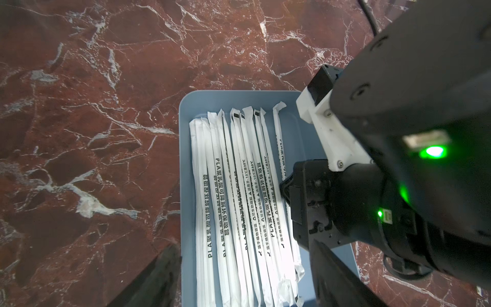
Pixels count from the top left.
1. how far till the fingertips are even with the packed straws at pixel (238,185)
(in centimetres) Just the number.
12.0
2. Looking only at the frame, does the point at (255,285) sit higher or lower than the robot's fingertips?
lower
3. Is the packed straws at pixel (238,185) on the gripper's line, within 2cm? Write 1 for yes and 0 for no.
0
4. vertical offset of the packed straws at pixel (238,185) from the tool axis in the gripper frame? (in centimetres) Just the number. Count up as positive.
-5.0
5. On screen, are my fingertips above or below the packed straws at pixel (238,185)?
below
